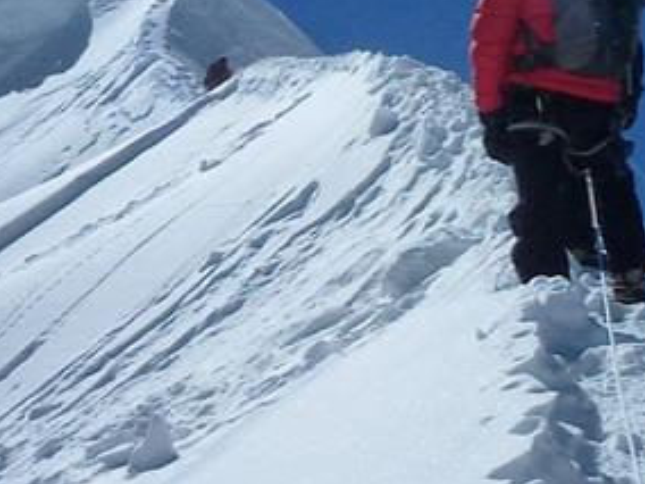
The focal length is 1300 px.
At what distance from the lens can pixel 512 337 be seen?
6.07 m

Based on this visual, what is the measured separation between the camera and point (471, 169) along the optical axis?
10.9 meters

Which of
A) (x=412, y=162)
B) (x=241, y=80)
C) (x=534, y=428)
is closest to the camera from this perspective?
(x=534, y=428)

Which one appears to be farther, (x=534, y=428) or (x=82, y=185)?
(x=82, y=185)

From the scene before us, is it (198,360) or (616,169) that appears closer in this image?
(616,169)

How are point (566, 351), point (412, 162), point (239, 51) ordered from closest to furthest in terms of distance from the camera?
point (566, 351), point (412, 162), point (239, 51)

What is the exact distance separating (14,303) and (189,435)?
25.8 ft

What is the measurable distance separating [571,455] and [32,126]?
35146 millimetres

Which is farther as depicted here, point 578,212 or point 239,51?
point 239,51

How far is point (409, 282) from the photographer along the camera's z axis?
9119 millimetres

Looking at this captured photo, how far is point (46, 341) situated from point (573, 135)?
9063 millimetres

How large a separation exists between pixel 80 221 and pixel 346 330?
41.9 ft

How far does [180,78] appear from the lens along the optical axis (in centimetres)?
3693

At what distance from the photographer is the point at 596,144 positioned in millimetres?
6707

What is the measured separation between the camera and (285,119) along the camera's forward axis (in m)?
21.9

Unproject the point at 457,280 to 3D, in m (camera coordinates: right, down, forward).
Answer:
(0.80, 0.24, 8.29)

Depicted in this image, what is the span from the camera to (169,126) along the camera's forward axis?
92.0 ft

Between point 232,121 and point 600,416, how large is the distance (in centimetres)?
2065

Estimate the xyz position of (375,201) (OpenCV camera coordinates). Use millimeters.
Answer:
(468, -383, 12567)

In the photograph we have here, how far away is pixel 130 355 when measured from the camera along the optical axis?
41.7 feet

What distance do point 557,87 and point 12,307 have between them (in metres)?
10.8

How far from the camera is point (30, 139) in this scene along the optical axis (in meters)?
36.4

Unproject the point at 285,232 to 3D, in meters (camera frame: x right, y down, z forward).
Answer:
(-0.41, -0.10, 13.89)
